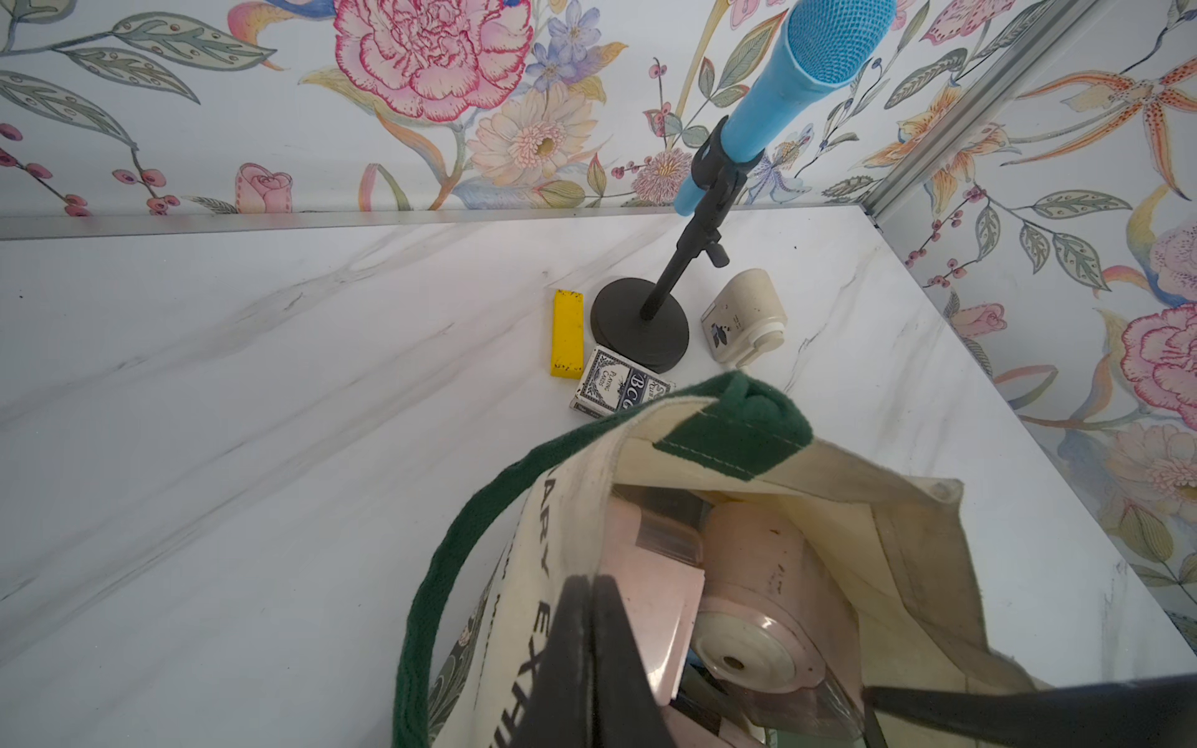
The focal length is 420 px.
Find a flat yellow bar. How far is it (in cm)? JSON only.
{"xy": [568, 331], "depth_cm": 41.6}
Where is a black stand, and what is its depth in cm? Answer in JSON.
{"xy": [640, 325], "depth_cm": 44.2}
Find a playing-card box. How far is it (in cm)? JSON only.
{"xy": [618, 384], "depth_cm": 39.6}
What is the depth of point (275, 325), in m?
0.353
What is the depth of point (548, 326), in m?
0.427
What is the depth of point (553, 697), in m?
0.064
